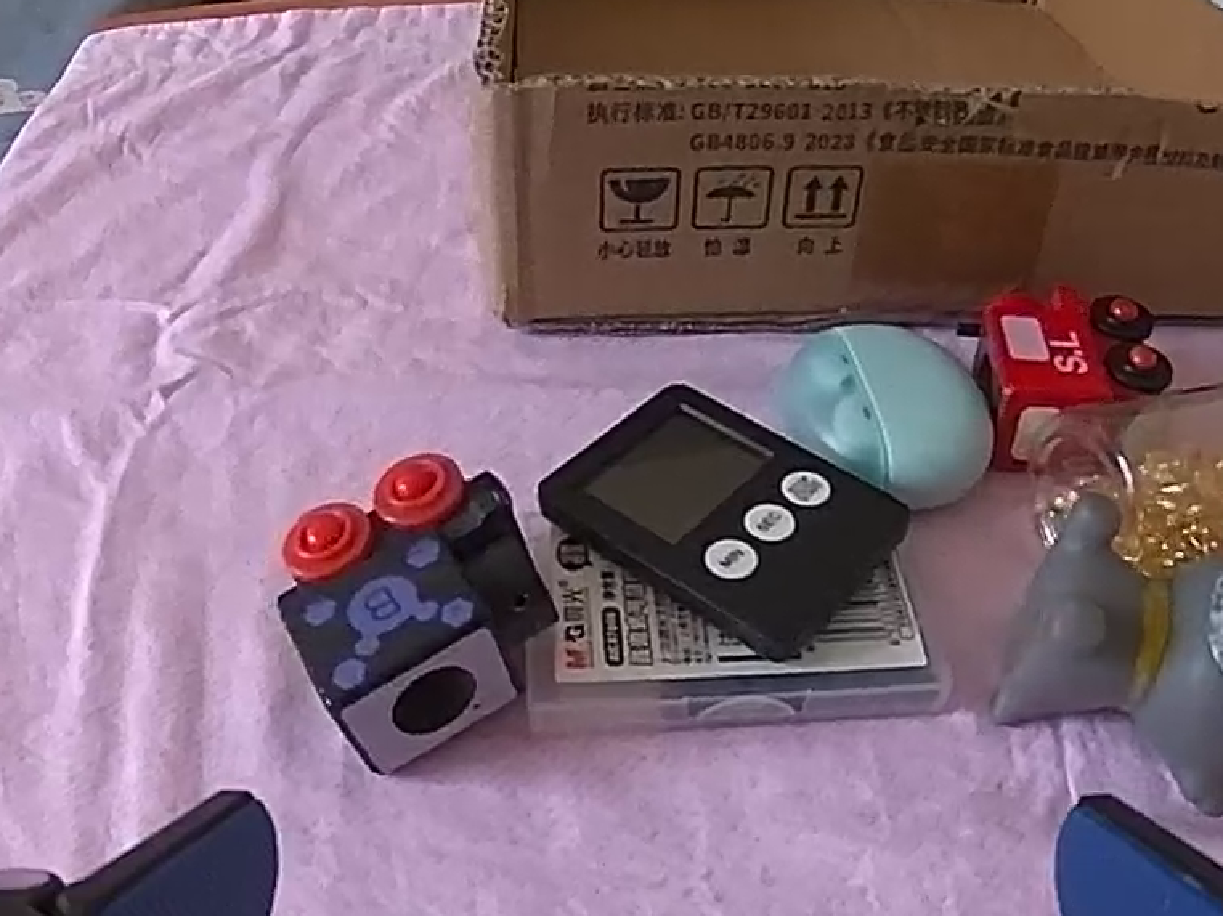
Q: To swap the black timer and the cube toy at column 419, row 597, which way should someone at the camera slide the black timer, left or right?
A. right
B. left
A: B. left
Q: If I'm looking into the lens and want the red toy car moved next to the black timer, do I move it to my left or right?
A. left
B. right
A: B. right
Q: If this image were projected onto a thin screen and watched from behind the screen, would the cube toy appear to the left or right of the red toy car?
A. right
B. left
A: A. right
